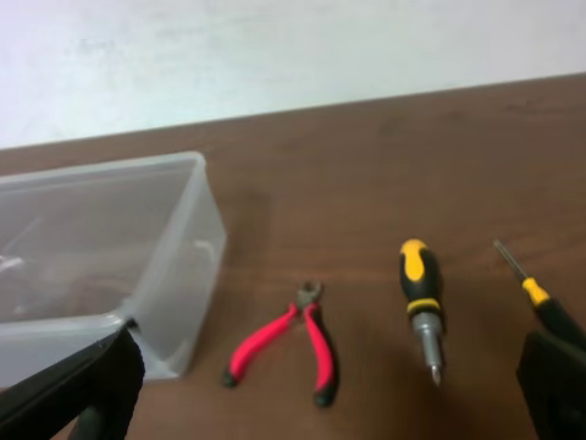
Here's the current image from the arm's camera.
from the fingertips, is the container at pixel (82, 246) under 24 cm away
No.
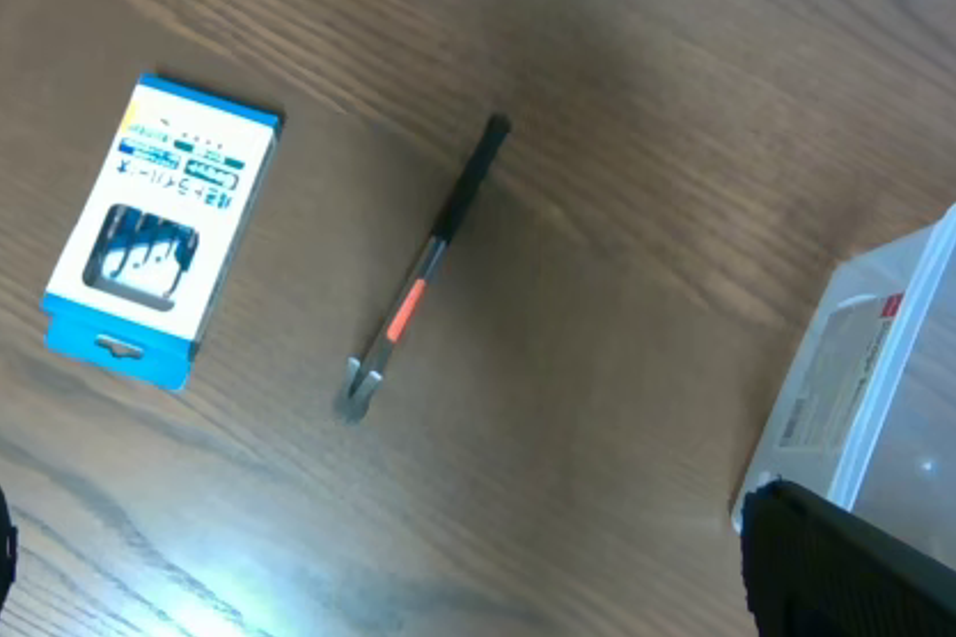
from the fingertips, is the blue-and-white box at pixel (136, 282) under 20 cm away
No.
